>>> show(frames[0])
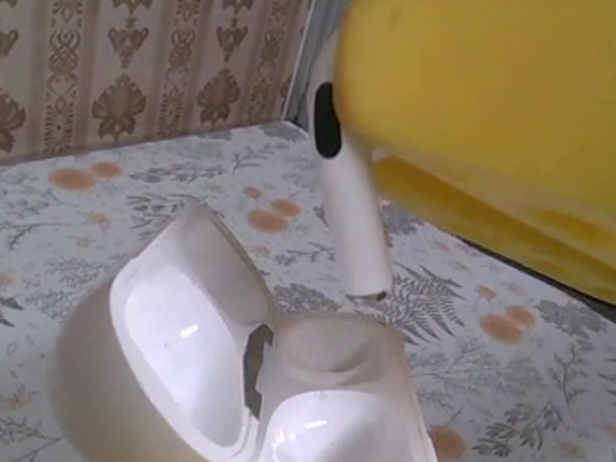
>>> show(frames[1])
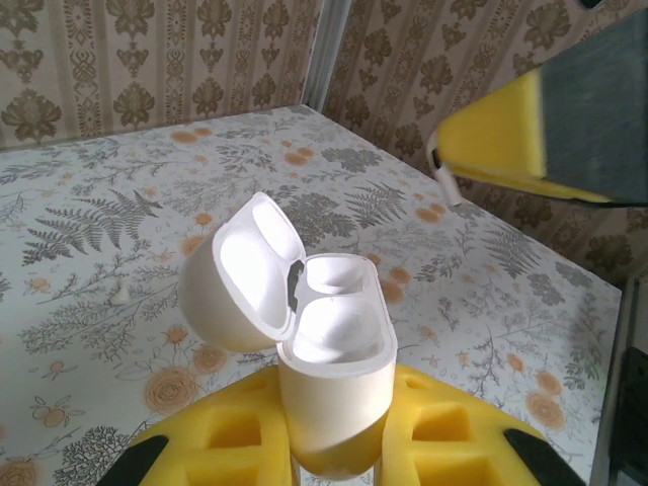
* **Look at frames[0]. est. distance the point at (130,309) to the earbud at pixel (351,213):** 26 millimeters
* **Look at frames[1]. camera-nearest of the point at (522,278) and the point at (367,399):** The point at (367,399)
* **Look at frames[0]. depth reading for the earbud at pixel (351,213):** 77 millimeters
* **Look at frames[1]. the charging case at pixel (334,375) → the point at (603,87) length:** 125 millimeters
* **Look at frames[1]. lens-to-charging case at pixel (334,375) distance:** 60 millimeters
